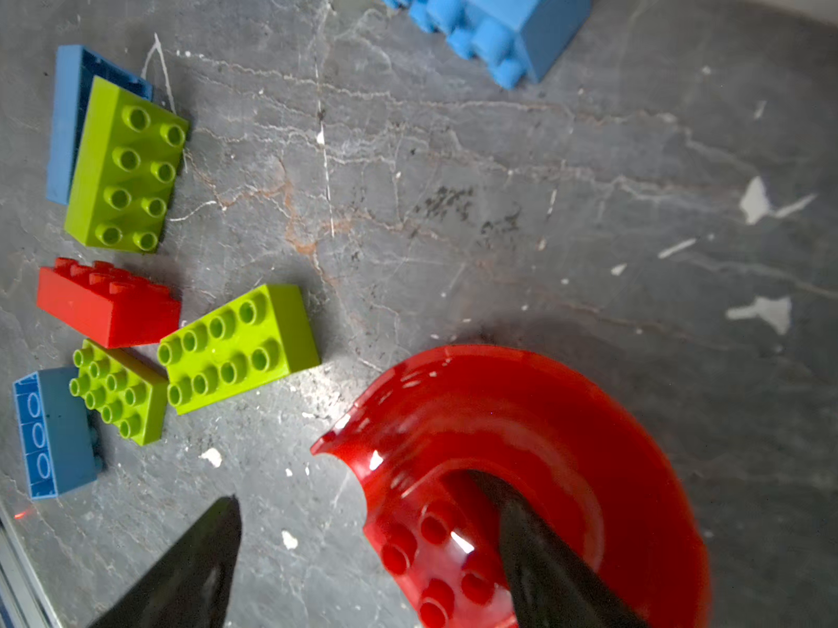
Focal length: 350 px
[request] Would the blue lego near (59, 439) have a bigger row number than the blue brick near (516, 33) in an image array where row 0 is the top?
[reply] yes
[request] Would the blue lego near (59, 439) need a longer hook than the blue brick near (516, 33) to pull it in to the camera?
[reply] yes
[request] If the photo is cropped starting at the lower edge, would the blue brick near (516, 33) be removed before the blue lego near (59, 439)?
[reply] no
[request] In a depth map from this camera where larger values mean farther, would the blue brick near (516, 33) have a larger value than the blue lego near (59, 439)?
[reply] no
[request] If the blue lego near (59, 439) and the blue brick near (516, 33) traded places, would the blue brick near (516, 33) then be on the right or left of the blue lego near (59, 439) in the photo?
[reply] left
